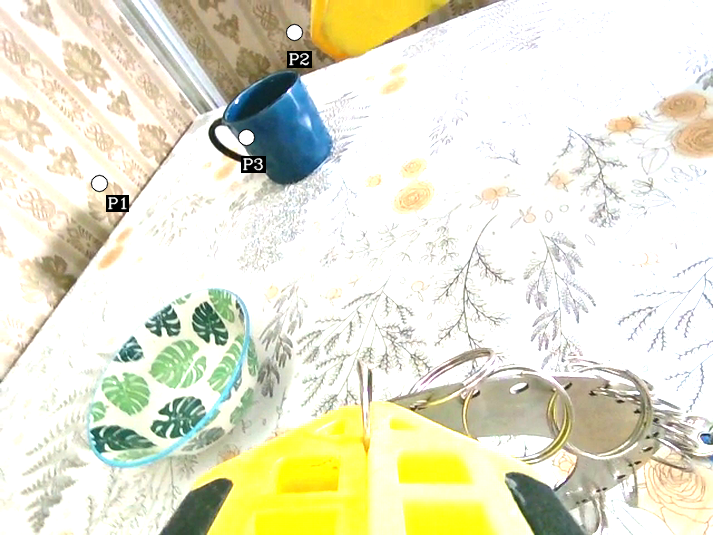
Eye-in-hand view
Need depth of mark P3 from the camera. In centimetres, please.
42.7 cm.

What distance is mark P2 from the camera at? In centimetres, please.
68.0 cm, roughly.

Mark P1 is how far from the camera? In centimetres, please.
About 60.9 cm from the camera.

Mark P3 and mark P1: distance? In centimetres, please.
Best guess: 31.5 cm.

